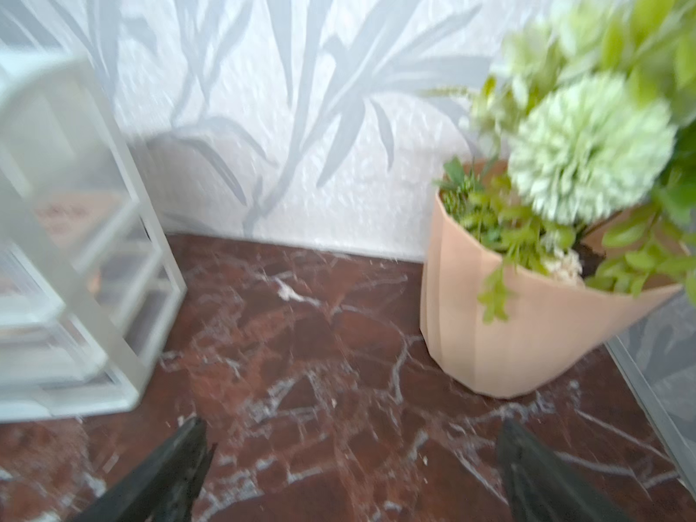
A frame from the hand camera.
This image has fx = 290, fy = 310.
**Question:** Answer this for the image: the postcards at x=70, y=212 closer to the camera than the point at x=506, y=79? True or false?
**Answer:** False.

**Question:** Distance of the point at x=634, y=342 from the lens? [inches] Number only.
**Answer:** 16.7

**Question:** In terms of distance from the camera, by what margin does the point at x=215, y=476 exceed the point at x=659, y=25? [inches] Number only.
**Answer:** 5.3

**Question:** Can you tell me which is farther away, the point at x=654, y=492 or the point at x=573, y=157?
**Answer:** point at x=654, y=492

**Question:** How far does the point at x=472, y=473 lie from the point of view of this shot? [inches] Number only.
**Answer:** 10.8

